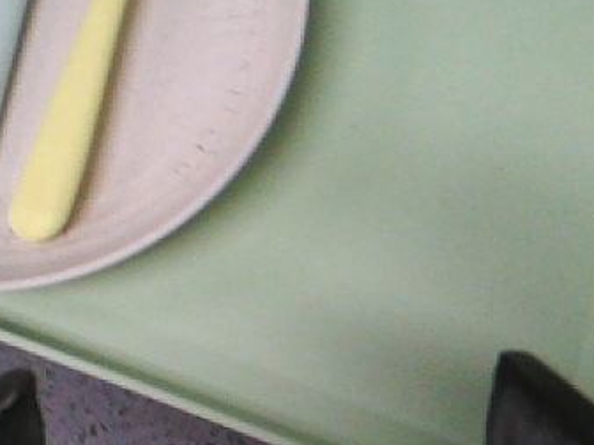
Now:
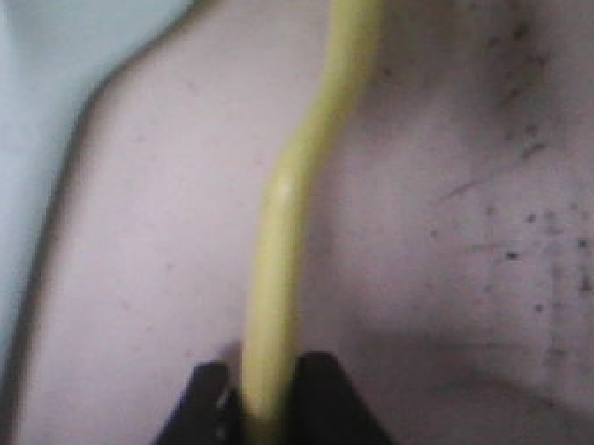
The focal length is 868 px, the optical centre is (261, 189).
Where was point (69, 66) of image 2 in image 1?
out of view
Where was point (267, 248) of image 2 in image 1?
out of view
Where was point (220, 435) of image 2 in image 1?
on the gripper
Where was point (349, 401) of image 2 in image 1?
on the gripper
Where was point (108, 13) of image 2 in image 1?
out of view
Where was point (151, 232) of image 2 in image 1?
out of view
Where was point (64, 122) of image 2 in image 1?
out of view
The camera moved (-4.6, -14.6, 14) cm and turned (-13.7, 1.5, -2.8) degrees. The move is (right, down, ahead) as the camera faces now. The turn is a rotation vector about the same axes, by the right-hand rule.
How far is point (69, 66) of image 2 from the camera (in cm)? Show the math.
Same point in image 1: out of view, so can't triangulate
Estimated depth ≈ 11.6 cm
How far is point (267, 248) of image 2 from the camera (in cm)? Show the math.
Same point in image 1: out of view, so can't triangulate
Estimated depth ≈ 11.4 cm
